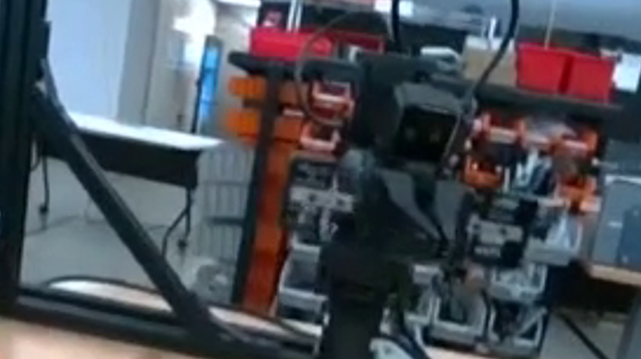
<question>At what distance from the camera does the surface at (595, 350) appear (feet)? Number only.</question>
<answer>11.0</answer>
<question>I want to know how far the surface at (132, 303) is from the camera. In feet, please. Number only.</question>
<answer>2.6</answer>
<question>Compare the surface at (282, 80) with the surface at (557, 172): which one is closer to the camera?</question>
<answer>surface at (557, 172)</answer>
